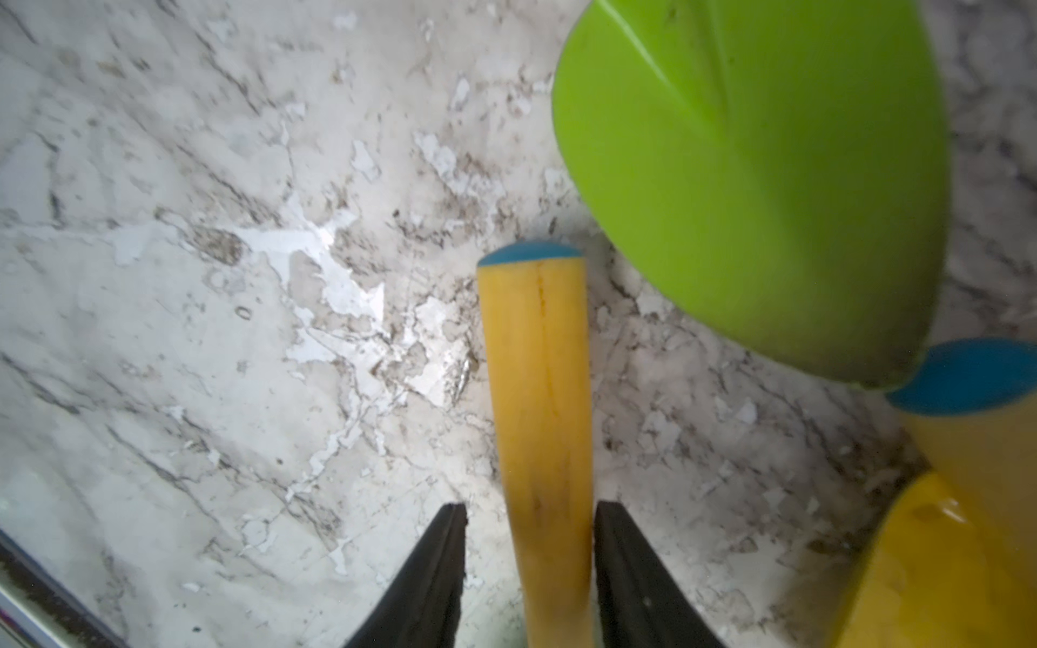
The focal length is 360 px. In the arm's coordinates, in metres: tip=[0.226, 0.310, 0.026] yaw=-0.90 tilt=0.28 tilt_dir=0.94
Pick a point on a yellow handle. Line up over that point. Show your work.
Yellow handle: at (549, 503)
Where the gripper would land: (523, 528)
Error right in the image ~ 0.007 m
Error up in the image ~ 0.016 m
Image right, in the arm's axes = (cos(yaw), sin(yaw)) = (cos(-0.90), sin(-0.90)) = (0.622, -0.783)
Image up, in the arm's axes = (-sin(yaw), cos(yaw)) = (0.783, 0.622)
Move = error right * image right + error up * image up = 0.007 * (0.622, -0.783) + 0.016 * (0.783, 0.622) = (0.017, 0.004) m
New position = tip + move = (0.226, 0.310) + (0.017, 0.004) = (0.243, 0.314) m
Distance to move = sqrt(0.017**2 + 0.004**2) = 0.017 m
Lined up already (within 0.02 m)? 0.017 < 0.02, so yes
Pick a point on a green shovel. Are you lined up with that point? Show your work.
Green shovel: at (751, 125)
Where the gripper would land: (523, 528)
Error right in the image ~ 0.052 m
Error up in the image ~ 0.094 m
Image right, in the arm's axes = (cos(yaw), sin(yaw)) = (cos(-0.90), sin(-0.90)) = (0.622, -0.783)
Image up, in the arm's axes = (-sin(yaw), cos(yaw)) = (0.783, 0.622)
Move = error right * image right + error up * image up = 0.052 * (0.622, -0.783) + 0.094 * (0.783, 0.622) = (0.106, 0.018) m
New position = tip + move = (0.226, 0.310) + (0.106, 0.018) = (0.332, 0.328) m
Distance to move = sqrt(0.106**2 + 0.018**2) = 0.108 m
Lined up (within 0.02 m)? 0.108 >= 0.02, so no
